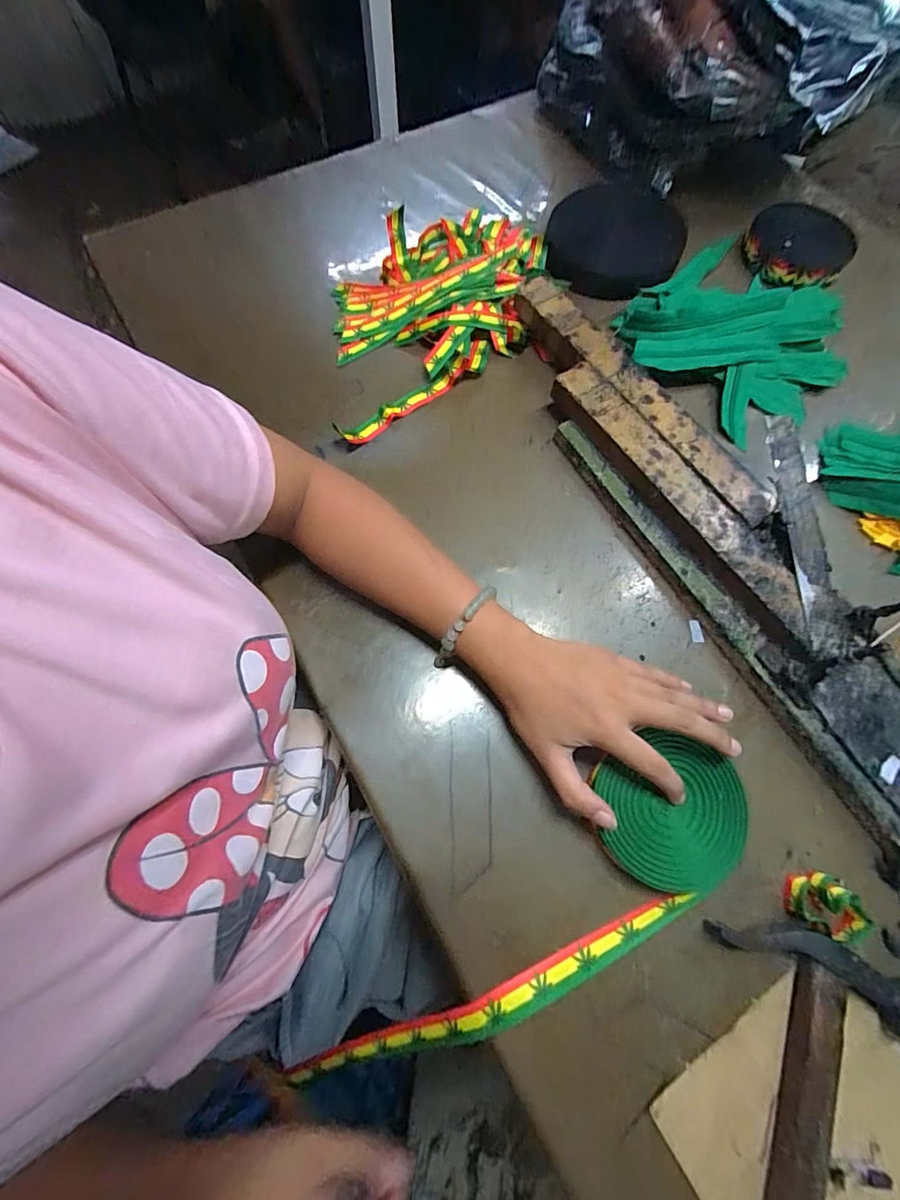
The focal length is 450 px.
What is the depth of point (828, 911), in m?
0.287
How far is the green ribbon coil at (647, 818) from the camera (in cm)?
30.9
